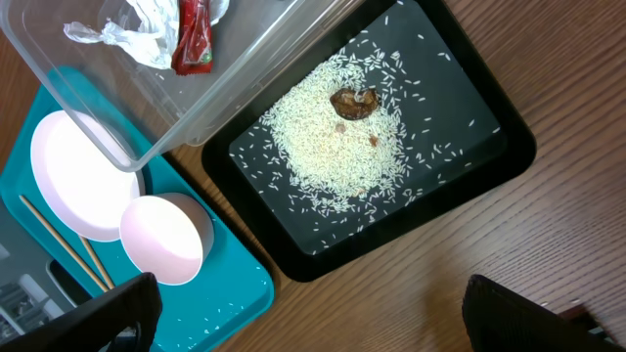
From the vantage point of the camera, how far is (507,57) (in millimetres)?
264

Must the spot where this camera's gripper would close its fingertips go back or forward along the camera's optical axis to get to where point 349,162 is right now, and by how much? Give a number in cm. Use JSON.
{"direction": "forward", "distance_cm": 23.5}

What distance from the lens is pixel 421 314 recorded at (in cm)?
36.5

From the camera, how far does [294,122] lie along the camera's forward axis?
1.098 ft

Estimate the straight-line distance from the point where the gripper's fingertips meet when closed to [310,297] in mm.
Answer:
333

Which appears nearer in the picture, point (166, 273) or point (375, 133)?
point (375, 133)

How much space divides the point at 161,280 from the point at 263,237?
154 millimetres

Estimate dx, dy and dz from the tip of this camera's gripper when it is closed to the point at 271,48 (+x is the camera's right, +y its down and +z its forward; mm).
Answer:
(-31, -138, 164)

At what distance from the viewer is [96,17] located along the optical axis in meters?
0.339

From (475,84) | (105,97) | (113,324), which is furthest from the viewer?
(105,97)

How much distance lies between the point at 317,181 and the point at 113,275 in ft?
1.262

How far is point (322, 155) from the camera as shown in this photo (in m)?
0.335

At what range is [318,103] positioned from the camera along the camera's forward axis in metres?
0.320

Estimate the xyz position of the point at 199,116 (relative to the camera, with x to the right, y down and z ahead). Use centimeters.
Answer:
(-9.6, -5.0, 27.4)

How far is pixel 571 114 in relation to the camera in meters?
0.264

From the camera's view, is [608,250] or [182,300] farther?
[182,300]

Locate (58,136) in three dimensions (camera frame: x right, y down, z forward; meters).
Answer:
(-0.344, -0.052, 0.429)

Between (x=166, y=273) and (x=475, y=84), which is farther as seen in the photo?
(x=166, y=273)

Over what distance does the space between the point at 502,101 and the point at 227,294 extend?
40.1 cm

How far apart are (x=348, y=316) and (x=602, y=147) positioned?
1.021ft

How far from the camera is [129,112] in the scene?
39.1 centimetres

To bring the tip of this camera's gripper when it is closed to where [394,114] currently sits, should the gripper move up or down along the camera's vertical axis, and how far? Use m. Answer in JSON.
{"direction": "up", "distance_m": 0.092}

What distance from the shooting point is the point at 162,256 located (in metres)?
0.419

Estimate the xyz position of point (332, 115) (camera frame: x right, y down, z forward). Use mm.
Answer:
(22, -59, 319)

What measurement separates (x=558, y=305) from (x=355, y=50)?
1.066 ft

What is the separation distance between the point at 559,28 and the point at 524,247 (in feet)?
0.647

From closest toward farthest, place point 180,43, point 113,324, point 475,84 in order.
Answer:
point 113,324 < point 475,84 < point 180,43
